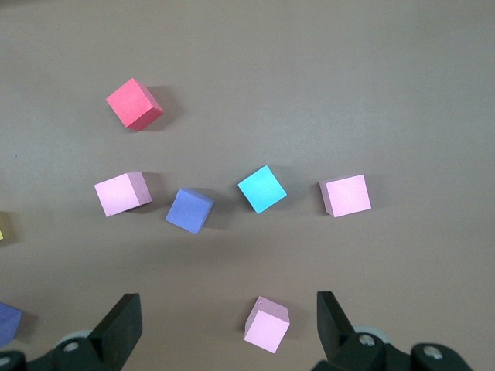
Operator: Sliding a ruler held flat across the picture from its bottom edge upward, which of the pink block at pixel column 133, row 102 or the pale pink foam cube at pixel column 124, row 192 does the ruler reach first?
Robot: The pale pink foam cube
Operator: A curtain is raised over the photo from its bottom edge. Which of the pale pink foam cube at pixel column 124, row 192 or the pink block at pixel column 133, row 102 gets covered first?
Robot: The pale pink foam cube
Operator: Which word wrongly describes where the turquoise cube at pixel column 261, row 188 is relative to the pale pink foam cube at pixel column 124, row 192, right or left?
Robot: Left
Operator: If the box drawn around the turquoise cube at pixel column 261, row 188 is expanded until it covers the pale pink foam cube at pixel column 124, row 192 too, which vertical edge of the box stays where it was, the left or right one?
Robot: Right
